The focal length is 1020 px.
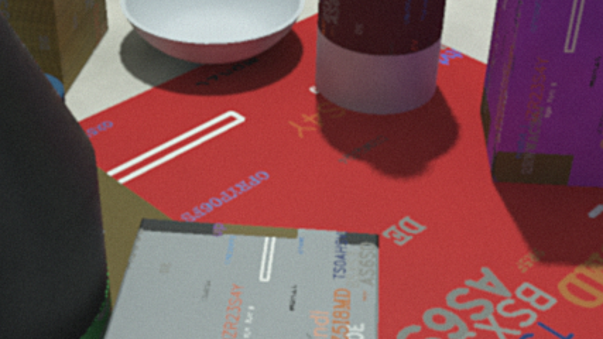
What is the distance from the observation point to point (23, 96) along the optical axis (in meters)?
0.221

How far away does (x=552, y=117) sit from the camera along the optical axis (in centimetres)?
53.3

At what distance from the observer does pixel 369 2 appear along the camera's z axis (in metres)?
0.569

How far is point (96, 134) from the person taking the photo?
58.6cm

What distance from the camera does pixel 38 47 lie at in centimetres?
60.0

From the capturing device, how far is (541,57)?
512 millimetres

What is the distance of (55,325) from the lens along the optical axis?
239mm

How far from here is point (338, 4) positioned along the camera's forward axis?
582 millimetres
